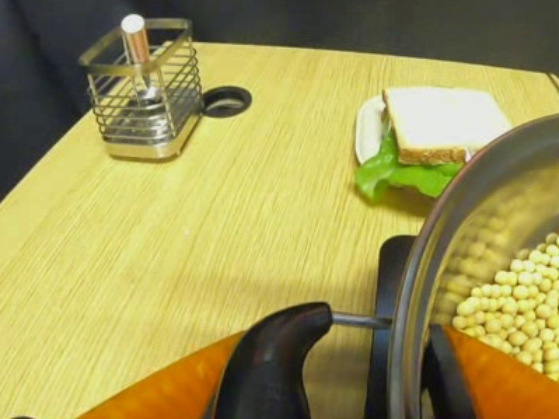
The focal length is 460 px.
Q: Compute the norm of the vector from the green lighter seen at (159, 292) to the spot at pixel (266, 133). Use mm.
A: The camera can't see the green lighter from here.
